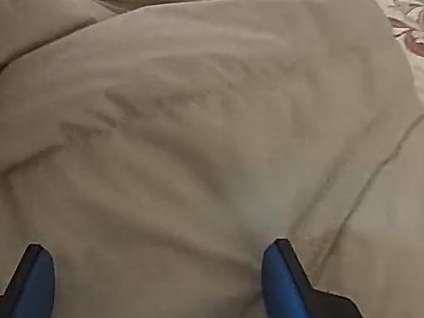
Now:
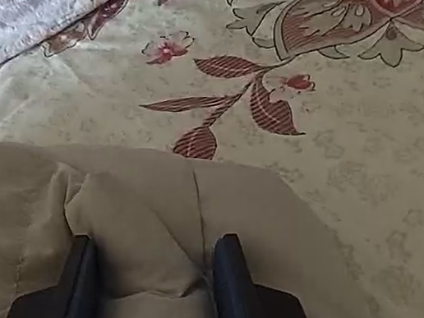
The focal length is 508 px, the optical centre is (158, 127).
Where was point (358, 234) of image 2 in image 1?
out of view
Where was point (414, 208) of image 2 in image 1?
out of view
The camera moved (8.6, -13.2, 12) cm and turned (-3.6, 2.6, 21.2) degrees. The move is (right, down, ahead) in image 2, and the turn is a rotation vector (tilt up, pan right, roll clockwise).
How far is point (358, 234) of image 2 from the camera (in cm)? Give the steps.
In image 1: out of view, so can't triangulate
Estimated depth ~ 15.6 cm
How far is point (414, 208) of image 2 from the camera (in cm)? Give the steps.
In image 1: out of view, so can't triangulate
Estimated depth ~ 15.6 cm
